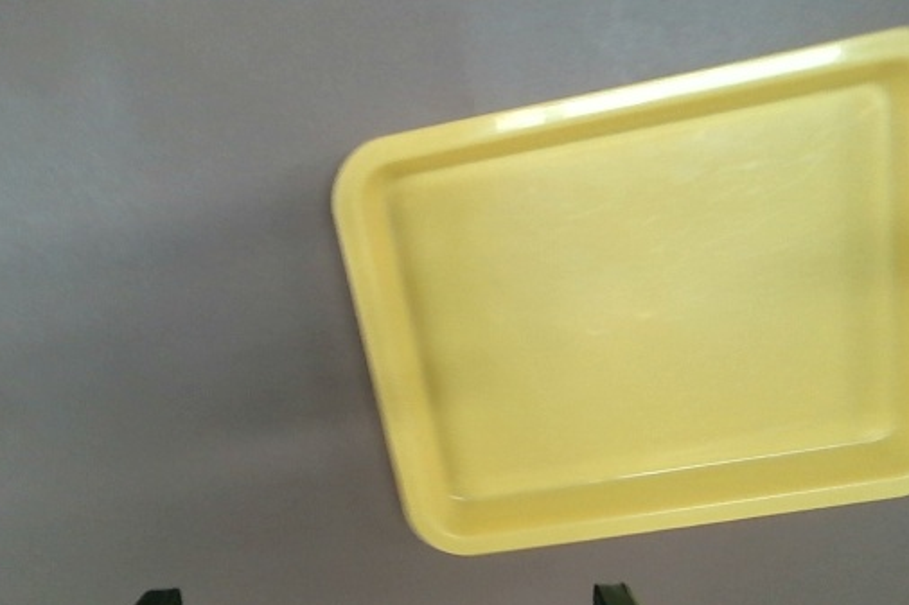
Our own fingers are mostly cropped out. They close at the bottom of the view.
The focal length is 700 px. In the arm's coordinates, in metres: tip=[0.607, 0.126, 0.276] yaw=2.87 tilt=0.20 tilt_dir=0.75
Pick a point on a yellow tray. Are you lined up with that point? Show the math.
Yellow tray: at (665, 302)
Going straight down, the gripper lands at: (461, 313)
Error right in the image ≈ 0.122 m
Error up in the image ≈ 0.008 m
Image right, in the arm's axes = (cos(yaw), sin(yaw)) = (cos(2.87), sin(2.87)) = (-0.963, 0.268)
Image up, in the arm's axes = (-sin(yaw), cos(yaw)) = (-0.268, -0.963)
Move = error right × image right + error up × image up = 0.122 × (-0.963, 0.268) + 0.008 × (-0.268, -0.963) = (-0.120, 0.025) m
New position = tip + move = (0.607, 0.126) + (-0.120, 0.025) = (0.487, 0.151) m
Distance to move = √((-0.120)² + 0.025²) = 0.123 m
Lined up (within 0.02 m)? 0.123 ≥ 0.02, so no
